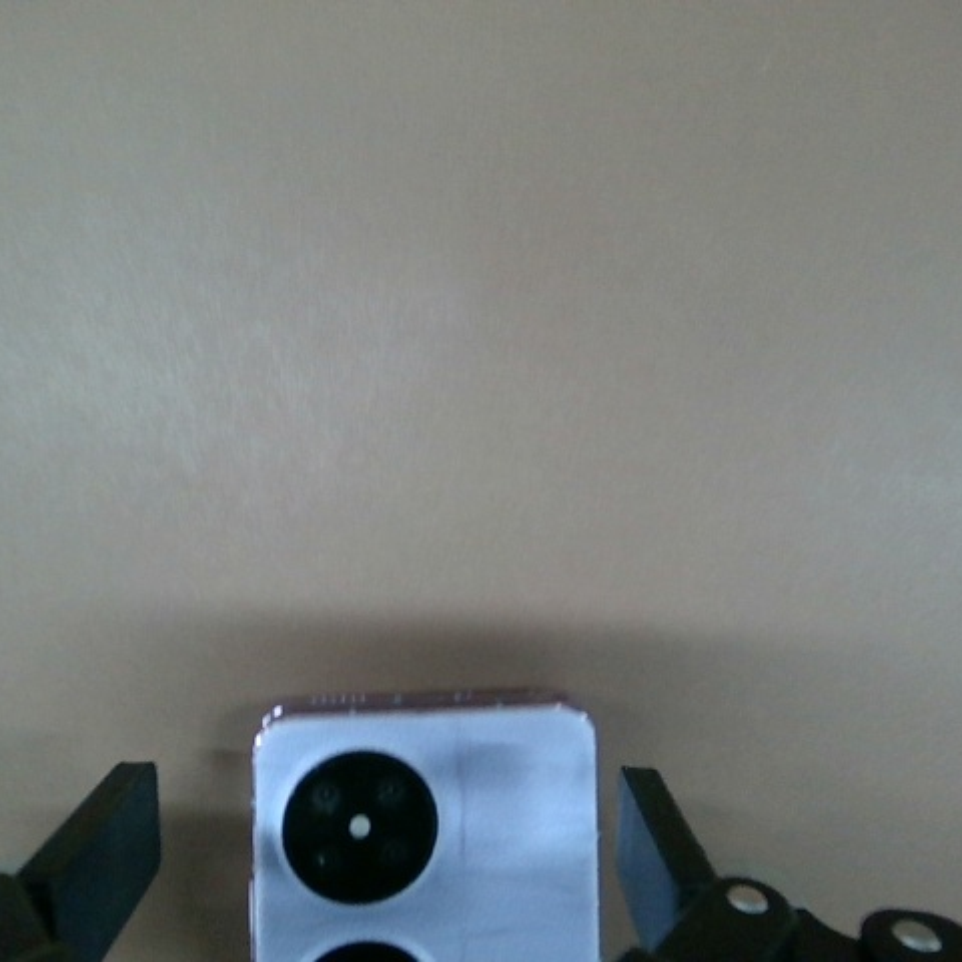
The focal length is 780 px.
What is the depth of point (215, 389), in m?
0.175
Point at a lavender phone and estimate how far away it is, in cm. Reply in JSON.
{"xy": [429, 830], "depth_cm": 14.0}
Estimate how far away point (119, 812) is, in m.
0.132
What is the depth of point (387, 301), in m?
0.179
